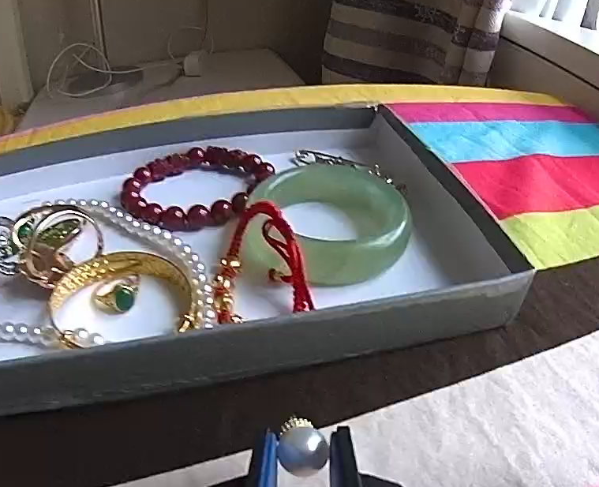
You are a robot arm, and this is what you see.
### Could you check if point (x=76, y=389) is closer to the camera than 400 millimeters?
Yes.

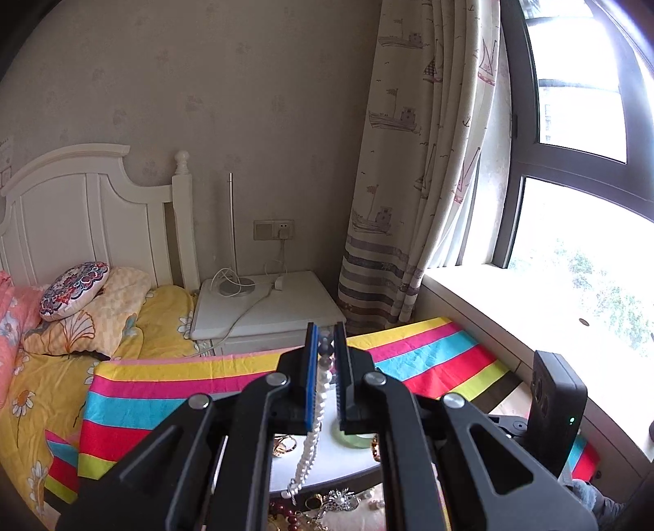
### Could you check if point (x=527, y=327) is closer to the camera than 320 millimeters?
No.

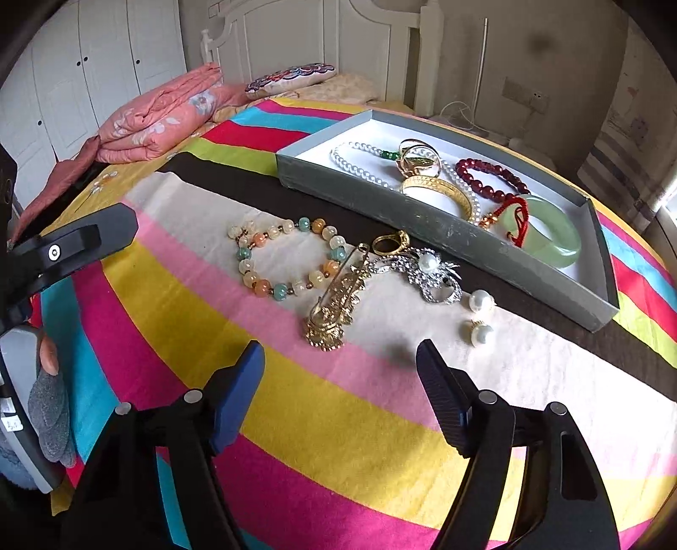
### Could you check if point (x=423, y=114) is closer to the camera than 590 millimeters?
No.

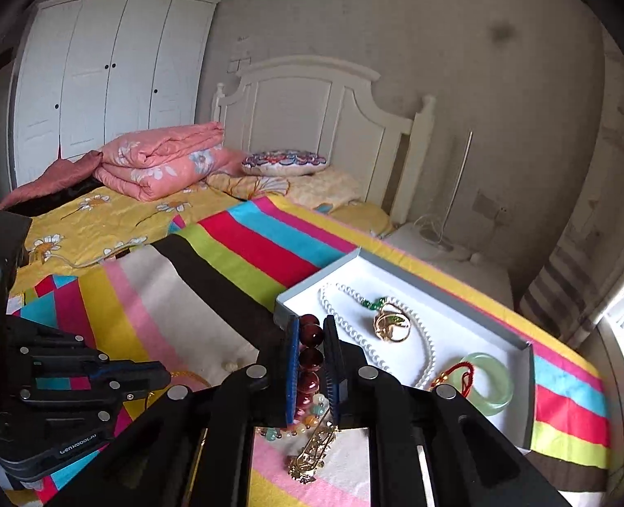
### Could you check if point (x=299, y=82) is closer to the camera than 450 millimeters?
No.

